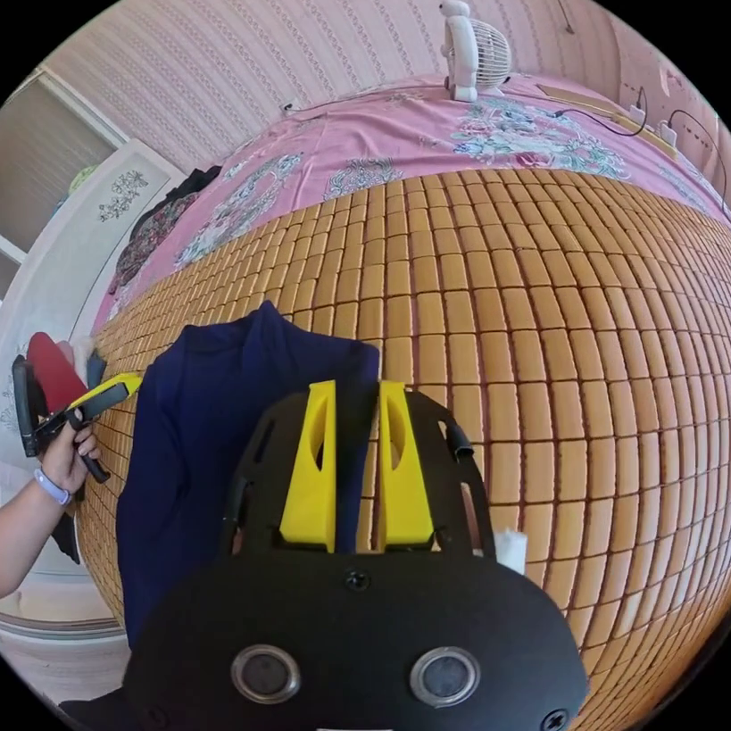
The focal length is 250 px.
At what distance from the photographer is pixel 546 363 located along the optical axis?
0.463 ft

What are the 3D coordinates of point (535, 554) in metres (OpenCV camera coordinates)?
(0.101, 0.108, 0.100)

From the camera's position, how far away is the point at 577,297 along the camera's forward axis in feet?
0.482

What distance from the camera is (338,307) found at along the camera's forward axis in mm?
213

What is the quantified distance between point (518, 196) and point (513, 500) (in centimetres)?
27.6

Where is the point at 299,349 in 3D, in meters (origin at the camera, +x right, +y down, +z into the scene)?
(-0.054, -0.014, 0.202)

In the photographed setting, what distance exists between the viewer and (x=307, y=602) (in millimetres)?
36

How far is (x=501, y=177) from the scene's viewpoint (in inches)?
8.62

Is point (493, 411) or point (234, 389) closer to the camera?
point (493, 411)

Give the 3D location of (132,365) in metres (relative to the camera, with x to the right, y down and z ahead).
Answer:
(-0.437, -0.009, 0.349)

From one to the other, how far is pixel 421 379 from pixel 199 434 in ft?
0.732

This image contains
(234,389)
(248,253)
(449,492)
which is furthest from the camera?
(248,253)

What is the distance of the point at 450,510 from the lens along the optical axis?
61 mm

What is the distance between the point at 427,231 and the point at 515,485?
21.9 cm

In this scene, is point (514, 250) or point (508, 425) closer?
point (508, 425)

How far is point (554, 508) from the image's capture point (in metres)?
0.108

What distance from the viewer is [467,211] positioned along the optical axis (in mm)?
213

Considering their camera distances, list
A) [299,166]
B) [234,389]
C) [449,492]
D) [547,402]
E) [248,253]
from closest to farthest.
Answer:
[449,492] → [547,402] → [234,389] → [248,253] → [299,166]

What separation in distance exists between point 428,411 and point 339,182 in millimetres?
369

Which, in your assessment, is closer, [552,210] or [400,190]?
[552,210]

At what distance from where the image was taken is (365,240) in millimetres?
239

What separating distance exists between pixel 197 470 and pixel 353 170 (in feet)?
1.452

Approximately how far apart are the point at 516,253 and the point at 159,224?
101.9 cm
